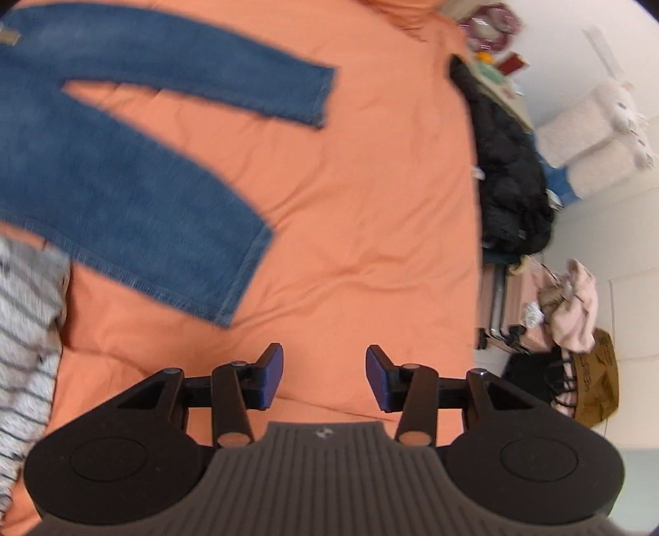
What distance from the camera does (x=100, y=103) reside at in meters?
0.308

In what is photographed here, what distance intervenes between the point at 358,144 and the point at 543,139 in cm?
112.3

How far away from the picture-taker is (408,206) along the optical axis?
49.7 centimetres

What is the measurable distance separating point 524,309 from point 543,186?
502 millimetres

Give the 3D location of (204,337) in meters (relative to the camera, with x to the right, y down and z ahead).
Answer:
(-0.142, 0.064, 0.319)

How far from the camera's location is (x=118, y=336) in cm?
27.1

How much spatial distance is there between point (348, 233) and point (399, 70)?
0.497m

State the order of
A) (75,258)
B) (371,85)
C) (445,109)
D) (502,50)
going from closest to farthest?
1. (75,258)
2. (371,85)
3. (445,109)
4. (502,50)

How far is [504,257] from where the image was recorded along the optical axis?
1088mm

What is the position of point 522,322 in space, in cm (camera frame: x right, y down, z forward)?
(77.6, 17.1, 106.5)

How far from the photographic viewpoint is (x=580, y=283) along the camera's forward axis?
94.8cm

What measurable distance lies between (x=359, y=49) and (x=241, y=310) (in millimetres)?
636

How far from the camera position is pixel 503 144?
2.723ft

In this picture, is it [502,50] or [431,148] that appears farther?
[502,50]

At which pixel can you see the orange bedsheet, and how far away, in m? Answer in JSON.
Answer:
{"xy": [370, 206], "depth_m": 0.461}

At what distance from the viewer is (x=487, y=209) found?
0.913m

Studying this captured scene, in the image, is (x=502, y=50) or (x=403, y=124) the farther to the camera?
(x=502, y=50)

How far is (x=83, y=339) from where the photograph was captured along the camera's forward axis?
0.824ft
